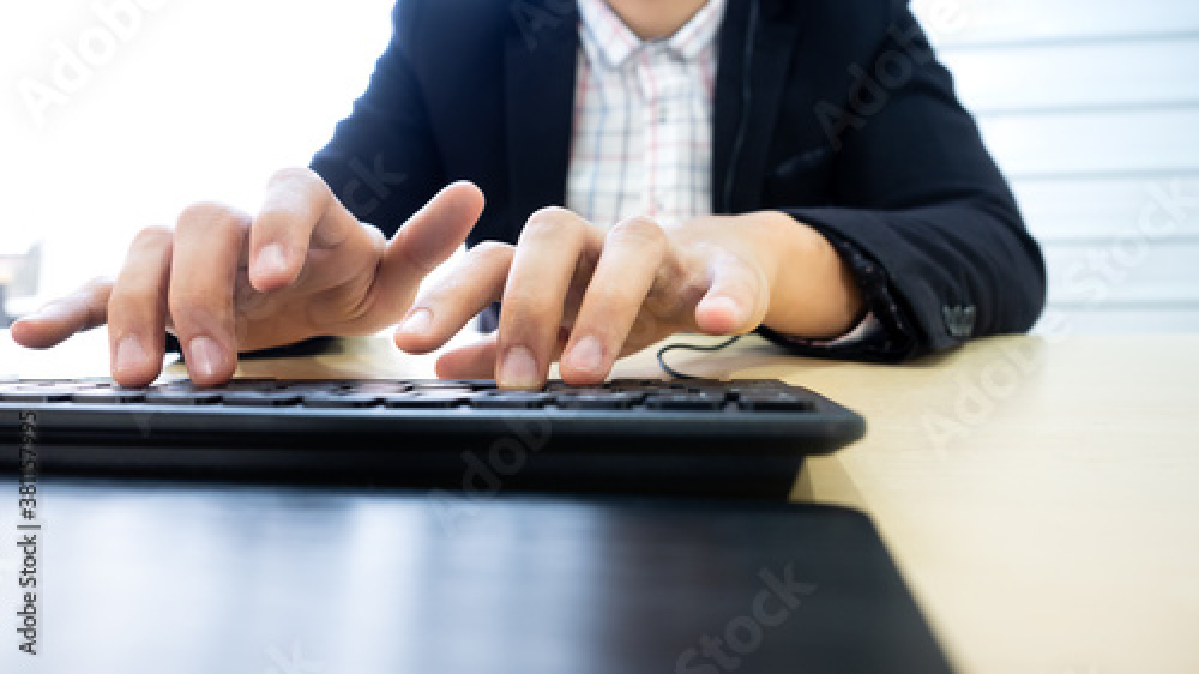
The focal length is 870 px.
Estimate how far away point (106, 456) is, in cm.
21.8
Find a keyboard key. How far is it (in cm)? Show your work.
Location: (684, 401)
Edges: (646, 401), (722, 401)
Size in pixels = 722 − 646 = 76 px
Physical size ≈ 1.8 cm
Depth = focal length × physical size / size in pixels = 870 × 1.8 / 76 = 20.6 cm
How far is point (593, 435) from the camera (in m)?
0.197
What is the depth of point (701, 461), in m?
0.197
